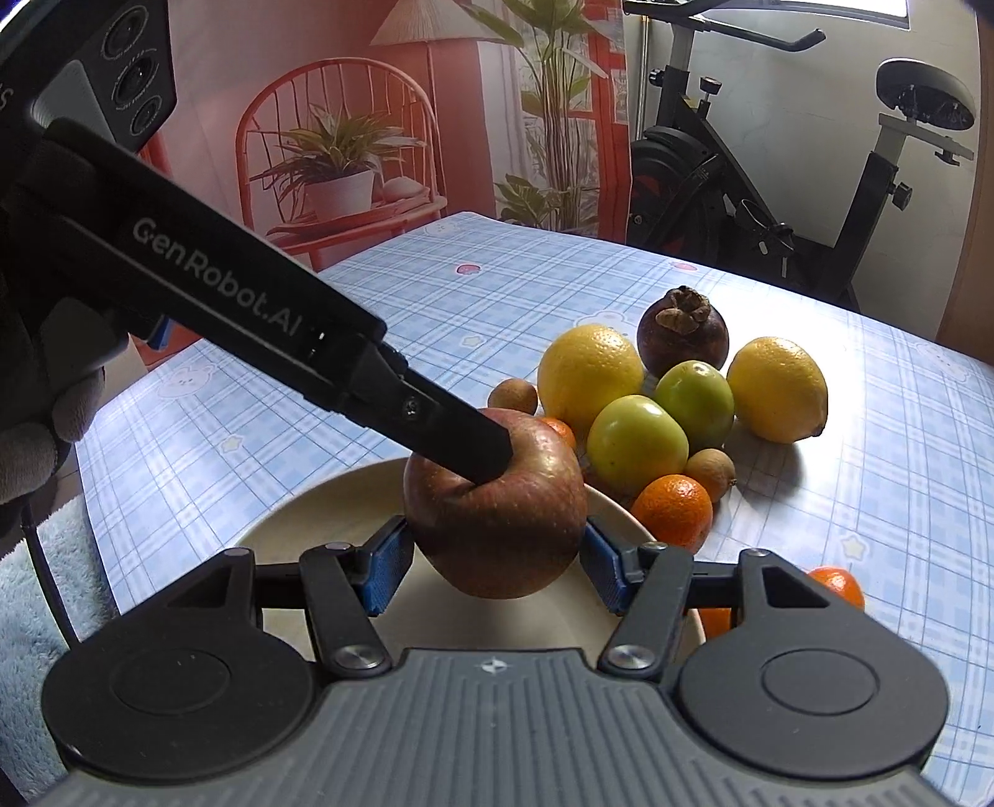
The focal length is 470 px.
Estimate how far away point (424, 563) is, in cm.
19.3
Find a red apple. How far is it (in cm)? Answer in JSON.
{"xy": [505, 536], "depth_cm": 11.2}
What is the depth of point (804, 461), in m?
0.217
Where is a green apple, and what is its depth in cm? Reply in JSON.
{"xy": [637, 444], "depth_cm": 19.2}
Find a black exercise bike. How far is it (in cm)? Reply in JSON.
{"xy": [699, 208], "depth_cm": 100.5}
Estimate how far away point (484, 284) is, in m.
0.428
